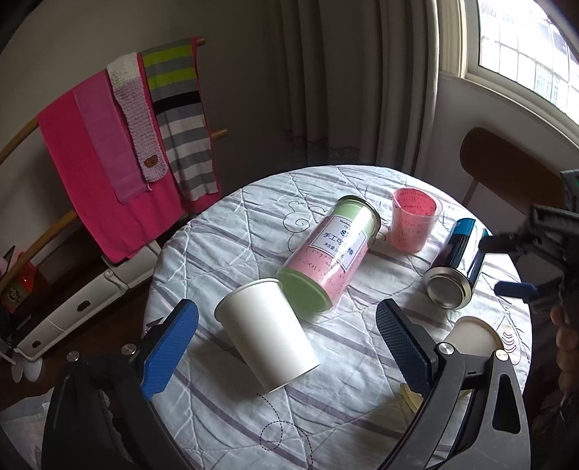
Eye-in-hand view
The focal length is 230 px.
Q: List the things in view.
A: Cups, canisters, a quilted table, gripper fingers, hanging towels, a curtain, a chair and a window.
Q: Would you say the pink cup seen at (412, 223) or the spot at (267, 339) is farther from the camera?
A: The pink cup seen at (412, 223).
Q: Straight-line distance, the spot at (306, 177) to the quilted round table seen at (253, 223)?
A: 14.7 centimeters.
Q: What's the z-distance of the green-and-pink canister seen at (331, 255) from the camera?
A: 20.8 centimeters.
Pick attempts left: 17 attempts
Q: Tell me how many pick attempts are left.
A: 17 attempts
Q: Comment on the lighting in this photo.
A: Soft daylight from a window, dim on the left
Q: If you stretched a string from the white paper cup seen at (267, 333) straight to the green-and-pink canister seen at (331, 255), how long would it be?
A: 9.1 centimeters.
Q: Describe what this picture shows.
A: Black gripper fingers reach toward a round table with a white quilted cover holding several cups and canisters, with towels on a rack to the left and another black gripper at the right.
